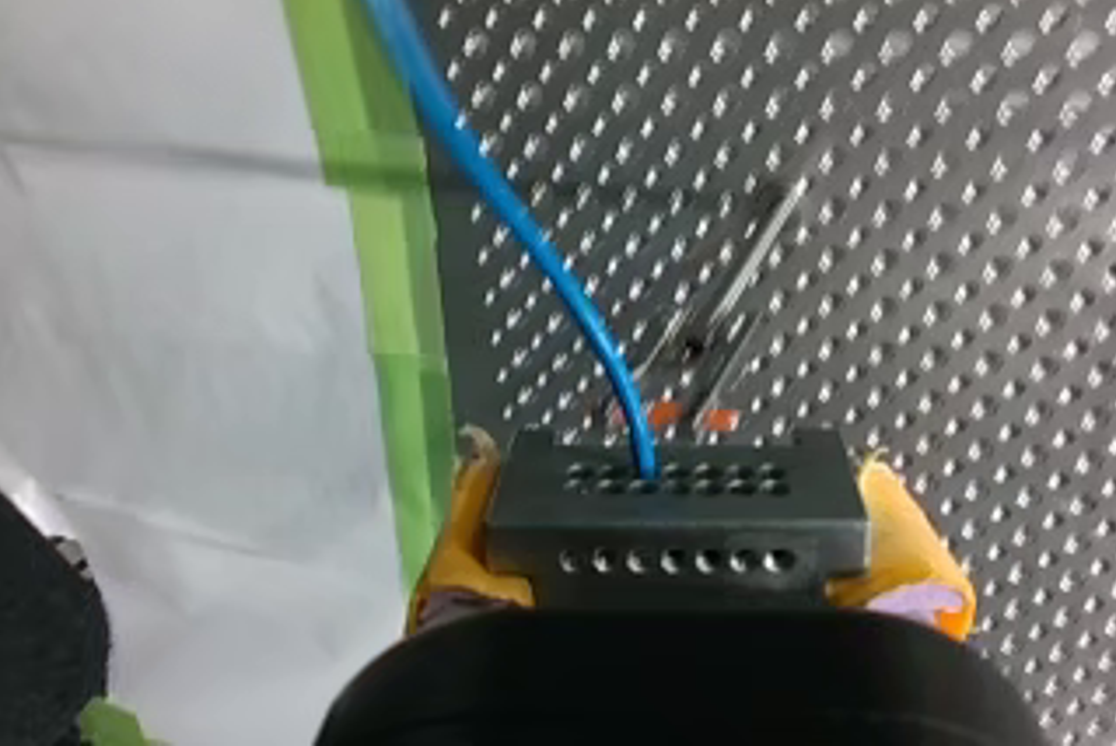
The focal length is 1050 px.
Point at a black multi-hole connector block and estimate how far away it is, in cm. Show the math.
Position in the image: (732, 534)
Endpoints: (488, 520), (865, 520)
Size in pixels = 865 - 488 = 377 px
Real size ≈ 4.1 cm
Depth = focal length · real size / size in pixels = 1050 · 4.1 / 377 = 11.4 cm
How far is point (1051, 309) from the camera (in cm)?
38.9
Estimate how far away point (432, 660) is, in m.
0.081
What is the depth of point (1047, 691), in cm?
47.3
